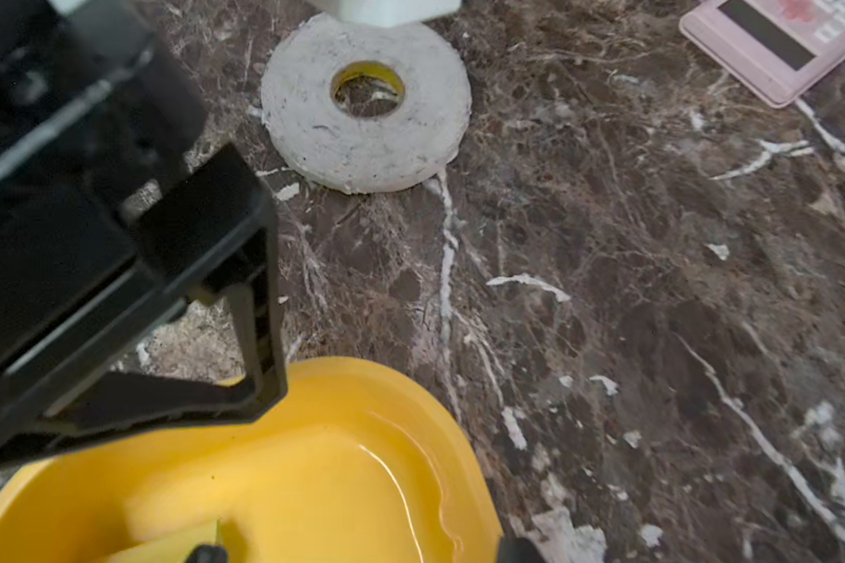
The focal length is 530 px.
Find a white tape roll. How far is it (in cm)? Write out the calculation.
Location: (358, 153)
Endpoints: (262, 95), (468, 118)
Size in pixels = √((468 - 262)² + (118 - 95)²) = 207 px
Actual size ≈ 11.7 cm
Depth = focal length · actual size / size in pixels = 530 · 11.7 / 207 = 30.0 cm
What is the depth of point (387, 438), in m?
0.219
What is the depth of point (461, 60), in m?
0.329
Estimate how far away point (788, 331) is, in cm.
26.5
